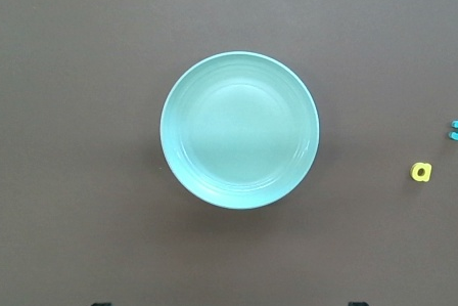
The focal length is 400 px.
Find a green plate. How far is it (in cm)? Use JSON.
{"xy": [240, 121], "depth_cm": 50.7}
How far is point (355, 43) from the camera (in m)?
0.496
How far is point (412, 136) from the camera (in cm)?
52.4
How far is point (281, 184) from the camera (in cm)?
51.4
